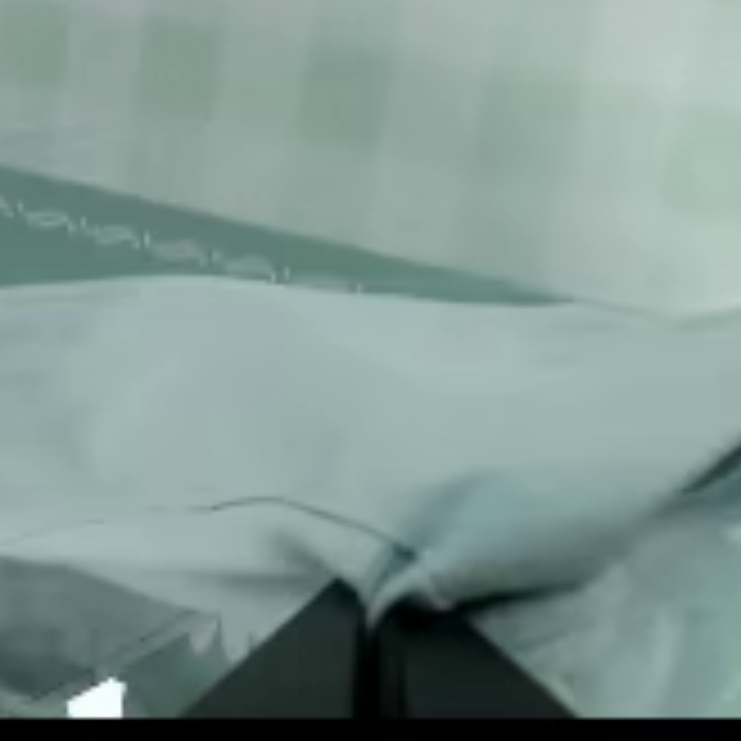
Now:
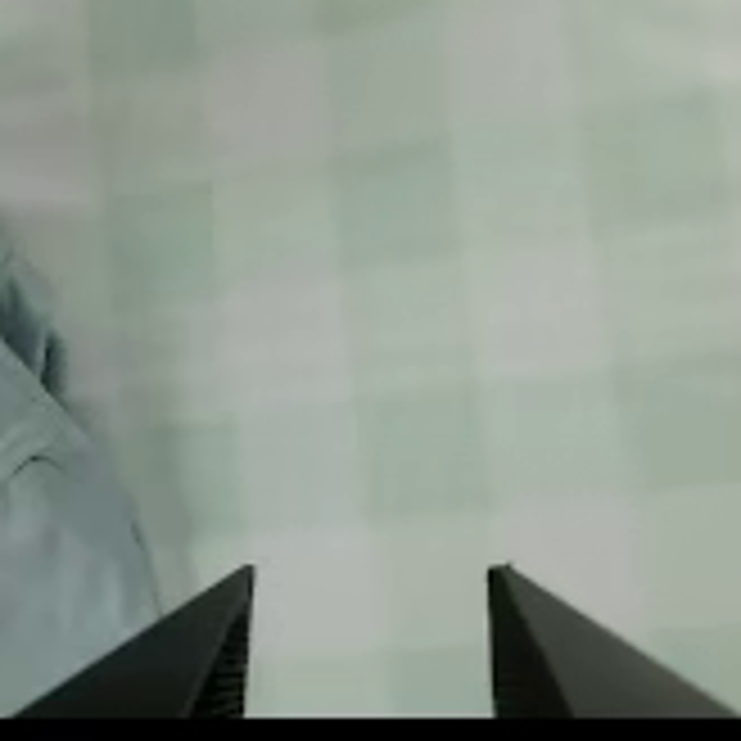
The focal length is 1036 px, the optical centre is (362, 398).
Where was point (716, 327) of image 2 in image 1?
out of view
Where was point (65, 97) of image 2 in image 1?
out of view
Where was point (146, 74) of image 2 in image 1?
out of view
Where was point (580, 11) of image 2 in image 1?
out of view
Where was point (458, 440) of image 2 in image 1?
out of view
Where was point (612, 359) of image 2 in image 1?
out of view
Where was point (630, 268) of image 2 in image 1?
out of view
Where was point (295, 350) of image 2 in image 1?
out of view
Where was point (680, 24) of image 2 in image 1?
out of view
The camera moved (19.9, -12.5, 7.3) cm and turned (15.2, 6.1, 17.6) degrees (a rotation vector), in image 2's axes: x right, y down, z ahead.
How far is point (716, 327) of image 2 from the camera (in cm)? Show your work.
Same point in image 1: out of view, so can't triangulate
Estimated depth ≈ 30.8 cm
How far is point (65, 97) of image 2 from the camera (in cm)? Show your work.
Same point in image 1: out of view, so can't triangulate
Estimated depth ≈ 35.7 cm
